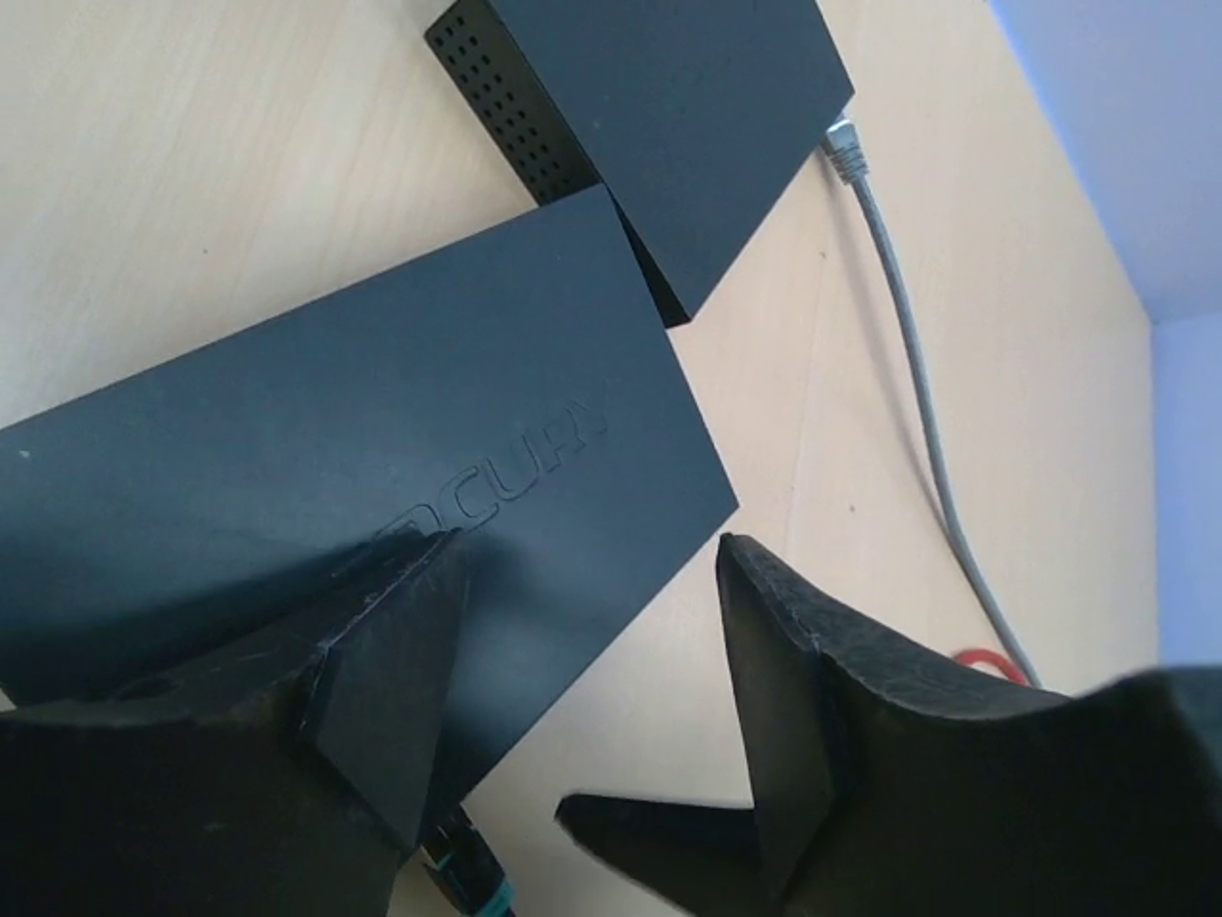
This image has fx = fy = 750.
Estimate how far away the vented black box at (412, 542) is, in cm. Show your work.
Real size: about 15.2 cm
Opposite edges: (33, 700), (701, 423)
Size in pixels = sqrt((701 - 33)^2 + (700 - 423)^2) = 723 px
Distance = focal length * real size / size in pixels = 750 * 15.2 / 723 = 15.8 cm
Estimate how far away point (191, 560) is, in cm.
11.5
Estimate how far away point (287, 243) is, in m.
0.156
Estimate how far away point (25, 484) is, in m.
0.101
